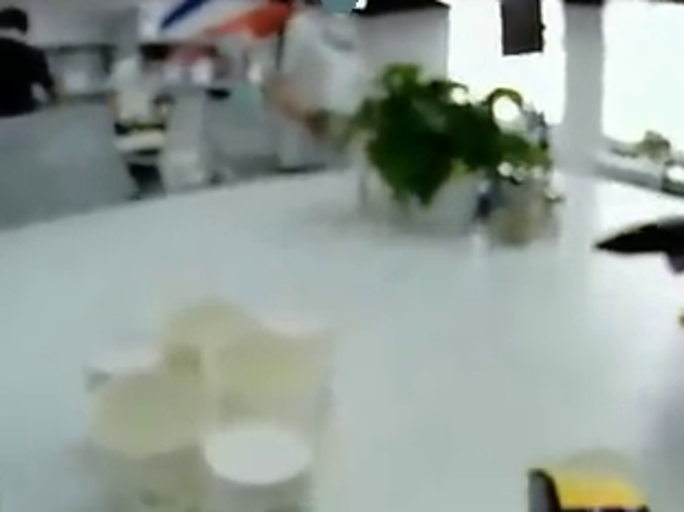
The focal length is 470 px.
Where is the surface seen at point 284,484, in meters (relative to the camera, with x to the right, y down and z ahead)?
(-0.021, 0.098, 0.184)

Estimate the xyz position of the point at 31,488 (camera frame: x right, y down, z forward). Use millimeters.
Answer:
(-200, 157, 234)

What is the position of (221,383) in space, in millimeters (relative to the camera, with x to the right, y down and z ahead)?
(-65, 71, 247)

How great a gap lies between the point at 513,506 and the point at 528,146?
652 mm

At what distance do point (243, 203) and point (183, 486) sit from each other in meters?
0.883

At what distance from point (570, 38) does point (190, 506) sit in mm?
5701

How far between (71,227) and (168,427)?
80.4cm

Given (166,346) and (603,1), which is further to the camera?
(603,1)

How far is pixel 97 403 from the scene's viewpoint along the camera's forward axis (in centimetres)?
22.0

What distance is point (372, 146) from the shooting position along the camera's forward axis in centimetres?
86.3

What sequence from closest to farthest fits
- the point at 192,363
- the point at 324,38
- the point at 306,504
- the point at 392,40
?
the point at 306,504
the point at 192,363
the point at 324,38
the point at 392,40

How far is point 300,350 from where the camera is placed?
0.958 ft

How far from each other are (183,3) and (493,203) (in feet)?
15.926

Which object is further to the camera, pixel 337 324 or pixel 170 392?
pixel 337 324

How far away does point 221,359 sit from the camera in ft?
0.886

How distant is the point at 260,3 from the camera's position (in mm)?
4969

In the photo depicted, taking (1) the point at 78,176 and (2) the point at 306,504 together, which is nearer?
(2) the point at 306,504

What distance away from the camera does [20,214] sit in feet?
2.873

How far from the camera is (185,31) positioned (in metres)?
4.523

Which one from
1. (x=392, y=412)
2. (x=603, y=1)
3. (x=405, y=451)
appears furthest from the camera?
(x=603, y=1)

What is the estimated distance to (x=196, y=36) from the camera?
4611 mm

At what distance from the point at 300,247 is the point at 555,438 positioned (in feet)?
1.660

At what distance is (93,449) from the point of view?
0.283 metres
